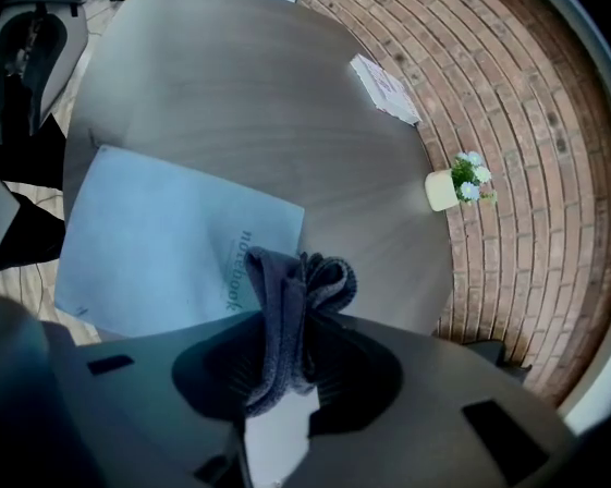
(1) Is the distance from the camera to the printed booklet seen at (x=386, y=89) smaller than the distance from the camera to the dark grey round table seen at (x=245, y=87)?
Solution: no
(2) How far away does the light blue notebook seen at (x=158, y=238) sit from the point where this was shot (centimeters)? Use a full sentence.
Solution: The scene depth at the light blue notebook seen at (x=158, y=238) is 10.1 centimetres.
(3) Taking the spot at (x=289, y=273) as the closer one, how much farther is the spot at (x=234, y=135) (centimeters)? Use a full sentence.
Solution: With the spot at (x=289, y=273) set to zero depth, the spot at (x=234, y=135) sits at 3.8 centimetres.
(4) What is the distance between the camera and the dark grey cloth seen at (x=296, y=291) (centimeters)? Use a full sentence.
Solution: From the lens, the dark grey cloth seen at (x=296, y=291) is about 9.6 centimetres away.
(5) Which one is more distant from the lens: the spot at (x=414, y=271) or the spot at (x=251, y=146)? Use a full sentence.
Solution: Between the spot at (x=414, y=271) and the spot at (x=251, y=146), the greater distance from the camera belongs to the spot at (x=414, y=271).
